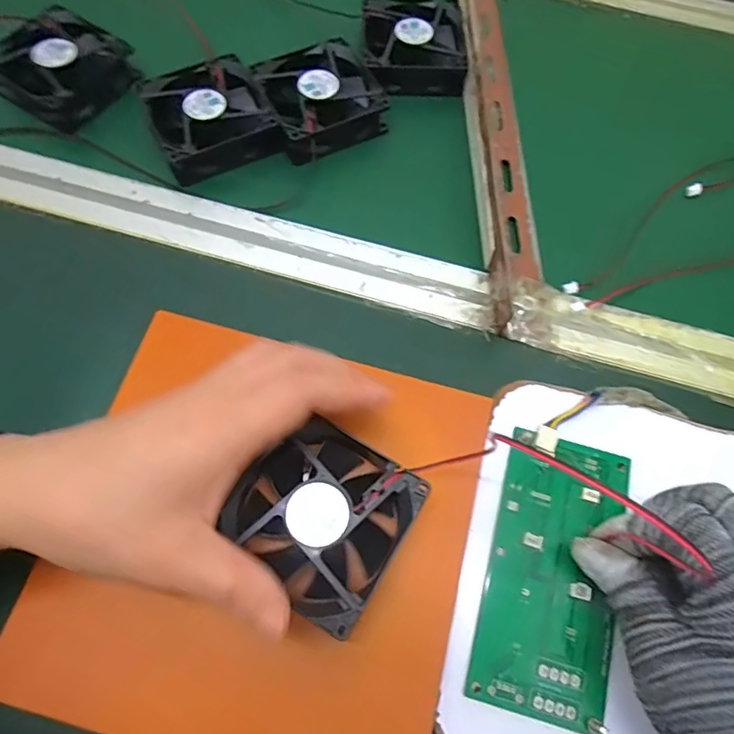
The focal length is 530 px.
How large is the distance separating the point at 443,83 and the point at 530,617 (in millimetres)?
374

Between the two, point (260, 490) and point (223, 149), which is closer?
point (260, 490)

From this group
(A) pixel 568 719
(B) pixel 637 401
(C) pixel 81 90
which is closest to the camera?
(A) pixel 568 719

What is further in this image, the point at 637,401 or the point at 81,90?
the point at 81,90

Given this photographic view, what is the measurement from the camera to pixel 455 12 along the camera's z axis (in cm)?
43.1

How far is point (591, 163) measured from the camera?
54.3 cm

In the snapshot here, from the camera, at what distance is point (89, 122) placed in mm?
399

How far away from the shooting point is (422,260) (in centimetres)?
36.2

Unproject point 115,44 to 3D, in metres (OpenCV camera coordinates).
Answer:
(-0.187, -0.240, 0.398)

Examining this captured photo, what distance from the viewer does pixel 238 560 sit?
204mm

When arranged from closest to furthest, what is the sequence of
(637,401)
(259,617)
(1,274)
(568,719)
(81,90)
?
(259,617) < (568,719) < (637,401) < (81,90) < (1,274)

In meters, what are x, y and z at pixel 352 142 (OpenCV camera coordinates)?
(-0.011, -0.167, 0.398)

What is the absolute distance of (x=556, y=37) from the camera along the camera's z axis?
0.485 m

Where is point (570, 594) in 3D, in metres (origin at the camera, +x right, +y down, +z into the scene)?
(0.101, 0.113, 0.266)

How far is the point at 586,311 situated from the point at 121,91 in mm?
374

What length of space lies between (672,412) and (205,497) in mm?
268

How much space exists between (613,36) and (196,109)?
378mm

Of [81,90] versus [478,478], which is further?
[81,90]

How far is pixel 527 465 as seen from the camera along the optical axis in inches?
11.45

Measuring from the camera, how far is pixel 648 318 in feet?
1.150

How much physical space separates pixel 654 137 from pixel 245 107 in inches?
15.38

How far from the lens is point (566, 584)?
10.58 inches
